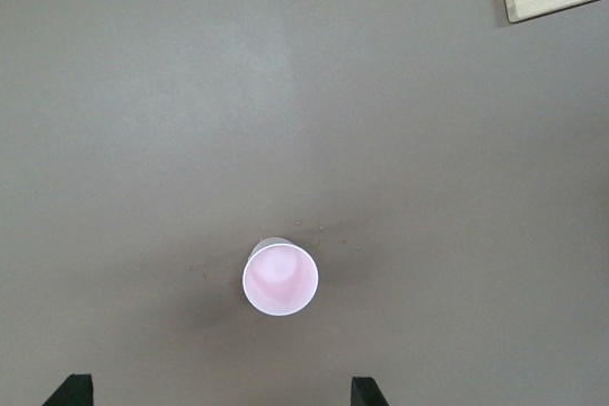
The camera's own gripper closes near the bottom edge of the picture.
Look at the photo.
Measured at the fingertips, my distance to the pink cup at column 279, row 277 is 36.2 centimetres.
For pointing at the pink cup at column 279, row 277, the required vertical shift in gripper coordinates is down.
